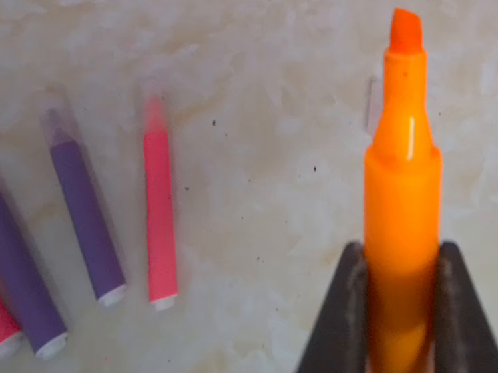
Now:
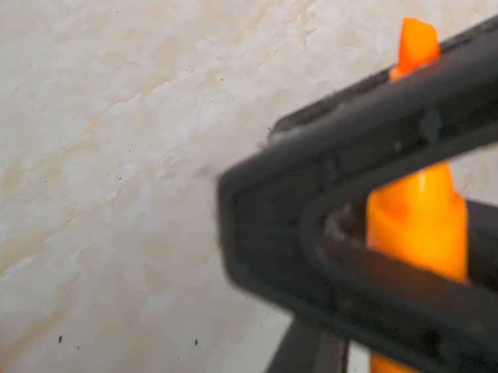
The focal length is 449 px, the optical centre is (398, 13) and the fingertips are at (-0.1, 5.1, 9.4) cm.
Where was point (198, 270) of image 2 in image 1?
[324, 109]
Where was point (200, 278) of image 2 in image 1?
[324, 116]
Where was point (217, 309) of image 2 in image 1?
[335, 148]
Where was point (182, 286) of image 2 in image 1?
[310, 117]
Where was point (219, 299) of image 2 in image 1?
[337, 140]
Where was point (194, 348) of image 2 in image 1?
[313, 172]
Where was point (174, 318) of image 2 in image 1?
[300, 141]
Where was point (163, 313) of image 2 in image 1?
[293, 134]
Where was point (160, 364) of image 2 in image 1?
[286, 174]
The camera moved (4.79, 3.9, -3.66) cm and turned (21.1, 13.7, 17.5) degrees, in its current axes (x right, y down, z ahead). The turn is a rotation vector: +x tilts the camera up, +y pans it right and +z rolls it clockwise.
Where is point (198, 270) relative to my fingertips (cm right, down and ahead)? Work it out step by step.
In image 1: (324, 109)
Lens distortion: small, but non-square pixels can throw off triangulation
Estimated depth: about 30.0 cm
Right of the camera: about -13.4 cm
Down from the camera: about 16.1 cm
From the fingertips = (right, down, depth) - fingertips = (-13.4, 16.1, 30.0) - (-0.1, 5.1, 9.4) = (-13.3, 11.0, 20.6) cm
If I closed now, would that point be between the fingertips? no
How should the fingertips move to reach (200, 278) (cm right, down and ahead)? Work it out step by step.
In image 1: (324, 116)
Lens distortion: small, but non-square pixels can throw off triangulation
Estimated depth: about 29.8 cm
Right of the camera: about -13.1 cm
Down from the camera: about 16.5 cm
From the fingertips = (right, down, depth) - fingertips = (-13.1, 16.5, 29.8) - (-0.1, 5.1, 9.4) = (-13.0, 11.4, 20.4) cm
If I closed now, would that point be between the fingertips? no
